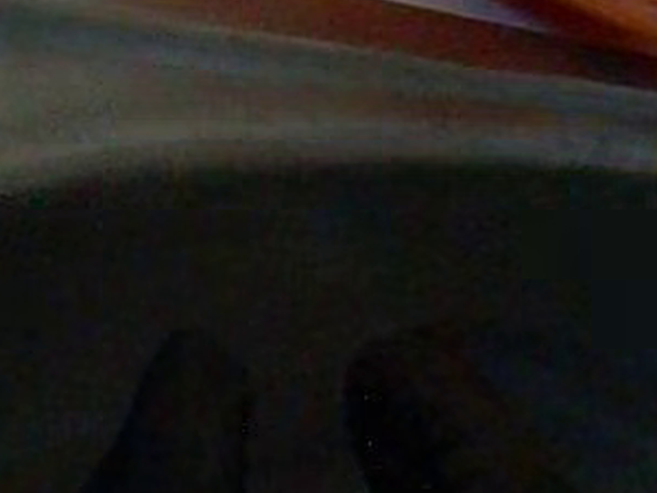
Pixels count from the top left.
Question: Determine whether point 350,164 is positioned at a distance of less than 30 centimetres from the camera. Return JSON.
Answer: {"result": true}

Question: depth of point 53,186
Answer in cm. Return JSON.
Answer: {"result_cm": 10}

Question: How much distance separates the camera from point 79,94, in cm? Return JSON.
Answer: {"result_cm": 11}

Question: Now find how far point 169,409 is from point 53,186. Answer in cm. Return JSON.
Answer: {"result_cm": 4}

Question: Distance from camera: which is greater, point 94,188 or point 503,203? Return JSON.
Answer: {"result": "point 503,203"}

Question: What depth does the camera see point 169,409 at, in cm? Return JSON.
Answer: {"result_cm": 8}

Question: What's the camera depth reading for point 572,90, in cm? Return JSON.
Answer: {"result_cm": 21}

